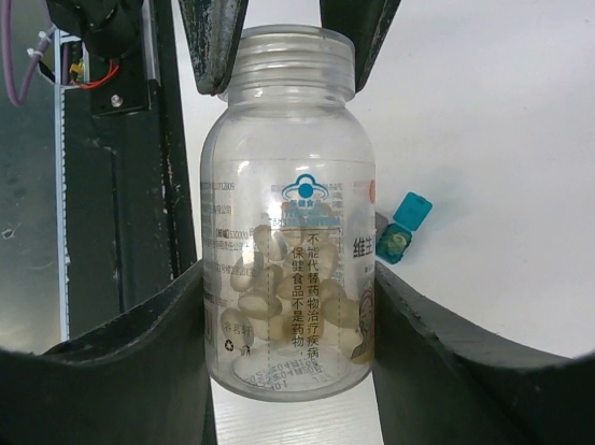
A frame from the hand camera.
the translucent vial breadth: 4.9 cm
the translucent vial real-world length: 9.8 cm
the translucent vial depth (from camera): 10.7 cm
